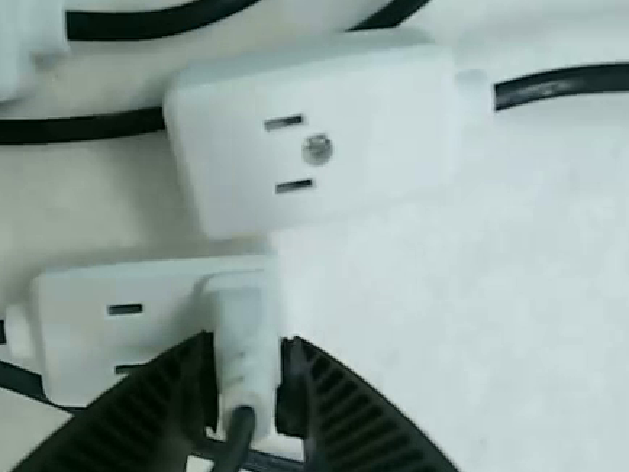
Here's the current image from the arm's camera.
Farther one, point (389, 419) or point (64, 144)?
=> point (64, 144)
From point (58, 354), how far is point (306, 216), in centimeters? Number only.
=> 6.3
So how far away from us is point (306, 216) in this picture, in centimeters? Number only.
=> 13.0
